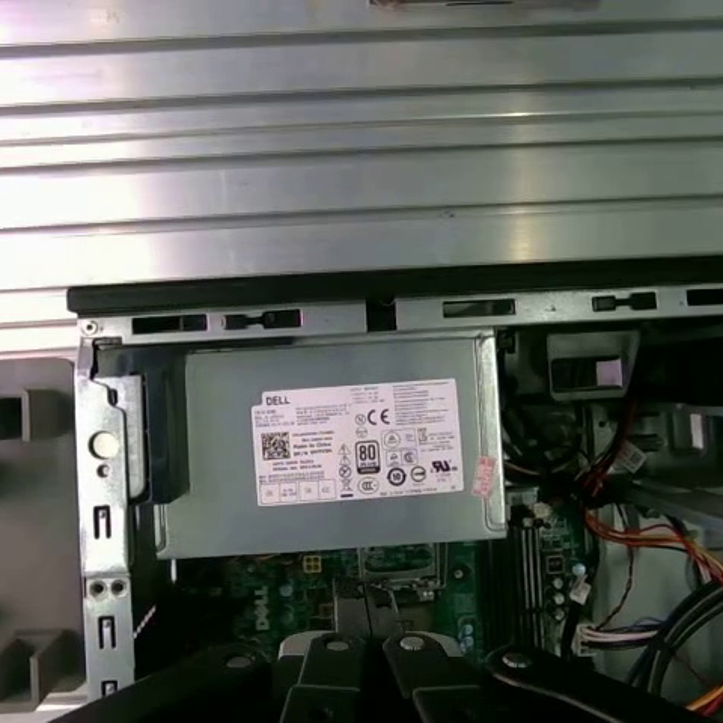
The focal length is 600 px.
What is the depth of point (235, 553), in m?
0.220
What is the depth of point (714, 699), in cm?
30.4
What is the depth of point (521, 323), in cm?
21.6
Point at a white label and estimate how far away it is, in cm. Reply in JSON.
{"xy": [366, 440], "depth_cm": 22.2}
